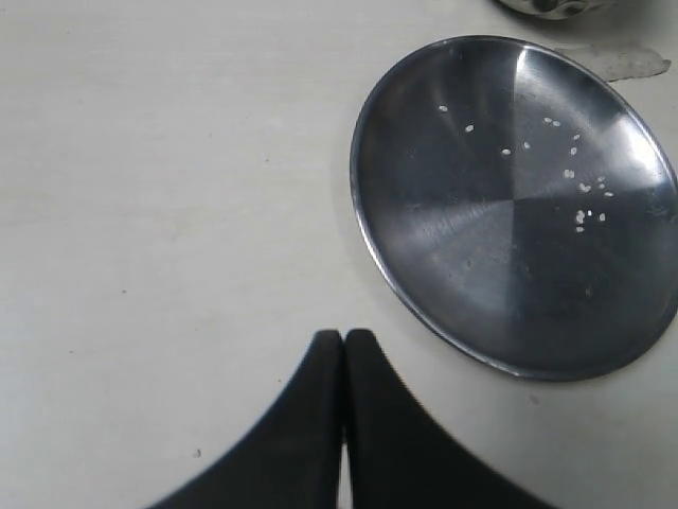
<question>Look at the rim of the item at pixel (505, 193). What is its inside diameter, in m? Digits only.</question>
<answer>0.190</answer>
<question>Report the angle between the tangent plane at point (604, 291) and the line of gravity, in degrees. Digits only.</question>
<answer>82</answer>
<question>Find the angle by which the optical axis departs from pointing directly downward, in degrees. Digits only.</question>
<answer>24</answer>
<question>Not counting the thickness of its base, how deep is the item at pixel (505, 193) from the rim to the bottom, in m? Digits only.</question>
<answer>0.014</answer>
